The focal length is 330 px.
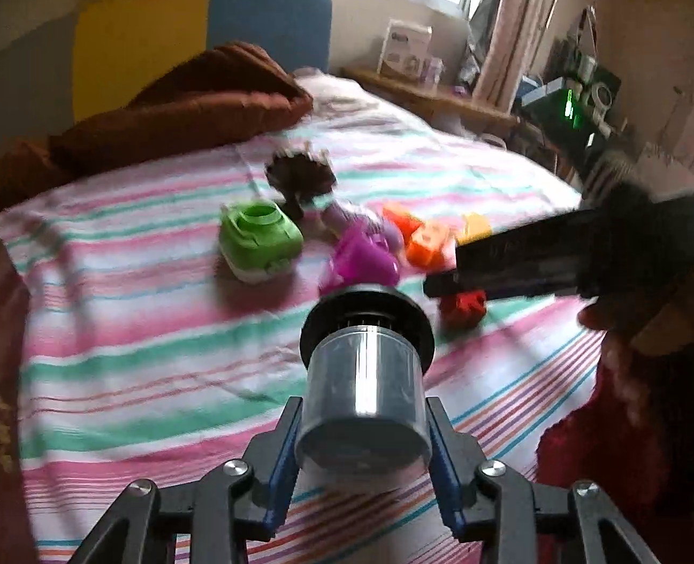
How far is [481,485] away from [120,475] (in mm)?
148

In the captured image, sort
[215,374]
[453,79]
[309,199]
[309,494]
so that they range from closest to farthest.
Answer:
[309,494] < [215,374] < [309,199] < [453,79]

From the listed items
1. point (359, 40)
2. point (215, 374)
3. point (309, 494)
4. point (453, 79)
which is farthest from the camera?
point (453, 79)

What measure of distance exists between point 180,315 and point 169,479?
100 mm

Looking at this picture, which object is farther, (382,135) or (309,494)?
(382,135)

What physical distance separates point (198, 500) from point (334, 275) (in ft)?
0.545

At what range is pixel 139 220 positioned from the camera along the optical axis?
9.79 inches

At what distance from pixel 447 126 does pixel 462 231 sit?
0.853m

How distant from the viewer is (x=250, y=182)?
1.056ft

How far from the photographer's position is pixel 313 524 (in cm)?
11.0

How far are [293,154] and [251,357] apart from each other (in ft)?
0.565

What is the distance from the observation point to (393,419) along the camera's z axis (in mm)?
76

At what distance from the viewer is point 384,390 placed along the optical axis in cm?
8.3

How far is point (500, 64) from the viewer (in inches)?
47.24

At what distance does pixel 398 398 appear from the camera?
83mm

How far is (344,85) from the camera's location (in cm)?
65.0

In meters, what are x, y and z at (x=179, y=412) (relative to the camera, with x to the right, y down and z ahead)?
(-0.084, 0.062, 0.138)

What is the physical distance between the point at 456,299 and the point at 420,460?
0.143 meters

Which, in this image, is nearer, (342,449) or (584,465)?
(342,449)

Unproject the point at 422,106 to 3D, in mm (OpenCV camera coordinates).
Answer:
(215, -525, 857)

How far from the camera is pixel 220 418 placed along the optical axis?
14.1 cm

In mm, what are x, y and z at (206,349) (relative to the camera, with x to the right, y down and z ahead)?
(-79, 36, 169)
